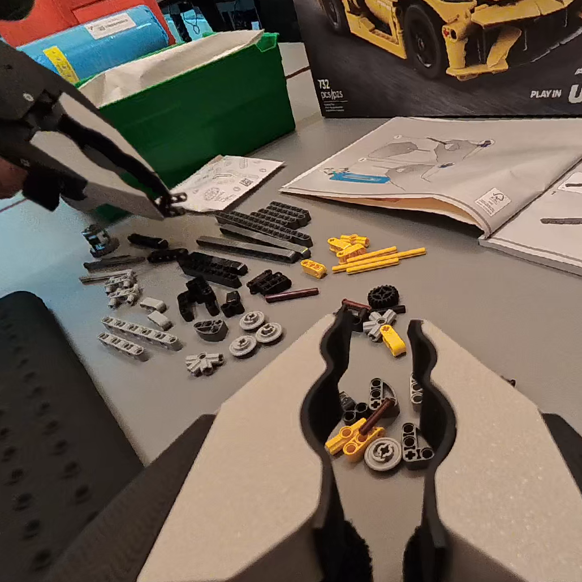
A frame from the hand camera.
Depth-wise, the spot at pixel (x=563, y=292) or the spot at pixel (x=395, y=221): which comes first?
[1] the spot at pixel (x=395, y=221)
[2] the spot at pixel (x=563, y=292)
[2] the spot at pixel (x=563, y=292)
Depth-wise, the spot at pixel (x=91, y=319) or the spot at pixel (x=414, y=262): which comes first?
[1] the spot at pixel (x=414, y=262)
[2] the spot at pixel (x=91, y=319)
[1] the spot at pixel (x=414, y=262)
